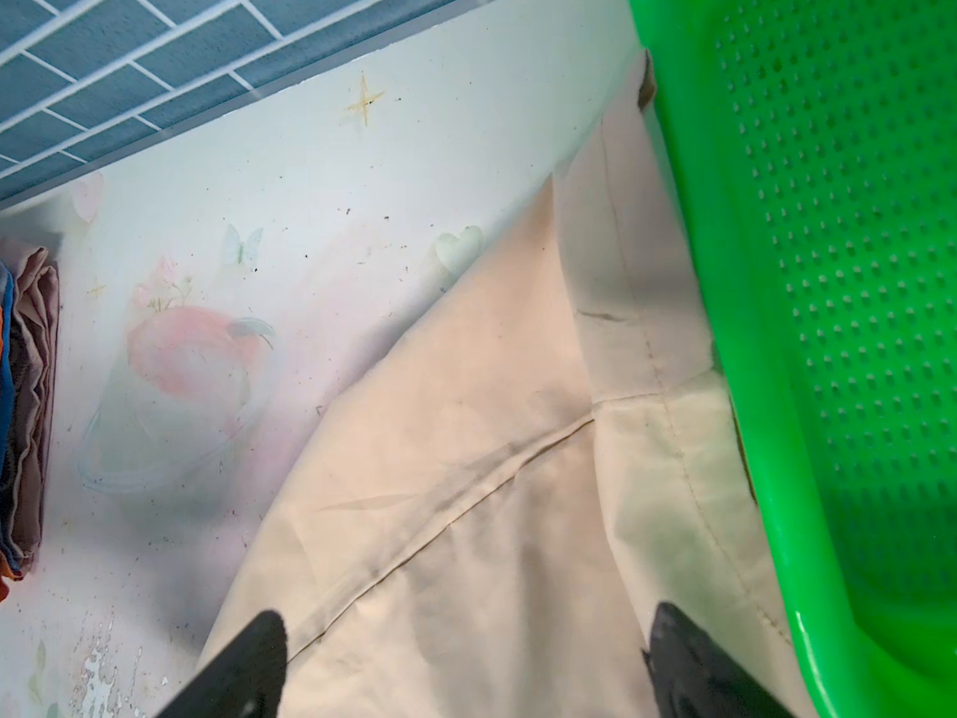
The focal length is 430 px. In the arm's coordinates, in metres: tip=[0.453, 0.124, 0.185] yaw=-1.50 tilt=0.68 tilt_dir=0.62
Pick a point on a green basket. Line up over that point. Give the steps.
Green basket: pixel (899, 315)
Going straight down, the gripper lands at: (561, 504)
Offset right in the image ~ 0.154 m
Offset up in the image ~ 0.087 m
Image right, in the arm's axes = (cos(yaw), sin(yaw)) = (cos(-1.50), sin(-1.50)) = (0.071, -0.997)
Image up, in the arm's axes = (-sin(yaw), cos(yaw)) = (0.997, 0.071)
Move = offset right * image right + offset up * image up = 0.154 * (0.071, -0.997) + 0.087 * (0.997, 0.071) = (0.098, -0.147) m
Target = tip + move = (0.453, 0.124) + (0.098, -0.147) = (0.551, -0.023) m
Length of the move = sqrt(0.098**2 + (-0.147)**2) = 0.177 m
Lined up to begin with (within 0.02 m)? 0.177 >= 0.02, so no
